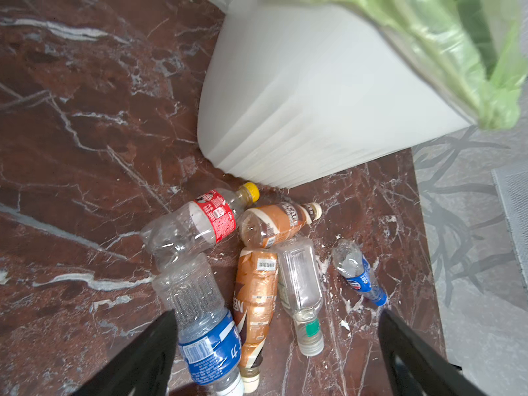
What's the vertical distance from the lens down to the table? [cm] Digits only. 32.6
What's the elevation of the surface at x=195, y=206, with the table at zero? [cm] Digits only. 5.5
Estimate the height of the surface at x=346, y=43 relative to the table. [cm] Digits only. 26.7
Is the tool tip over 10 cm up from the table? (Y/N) Y
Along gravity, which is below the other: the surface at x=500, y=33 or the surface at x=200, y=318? surface at x=200, y=318
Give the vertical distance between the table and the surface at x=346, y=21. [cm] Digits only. 27.4
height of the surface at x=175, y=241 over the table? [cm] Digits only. 5.6
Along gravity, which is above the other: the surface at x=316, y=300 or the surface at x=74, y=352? surface at x=316, y=300
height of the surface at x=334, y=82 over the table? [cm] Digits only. 24.3
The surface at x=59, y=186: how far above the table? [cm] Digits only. 0.0
